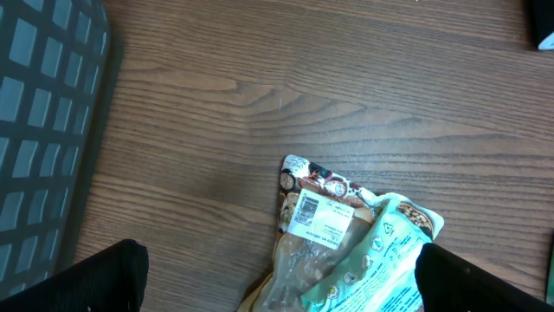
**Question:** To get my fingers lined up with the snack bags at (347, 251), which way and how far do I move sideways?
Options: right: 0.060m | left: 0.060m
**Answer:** right: 0.060m

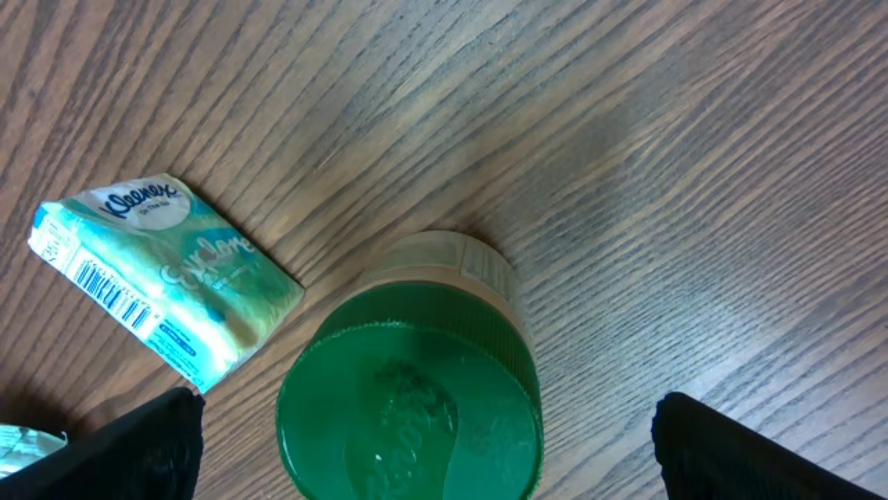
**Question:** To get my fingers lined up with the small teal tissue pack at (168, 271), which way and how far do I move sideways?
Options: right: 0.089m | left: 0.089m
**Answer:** left: 0.089m

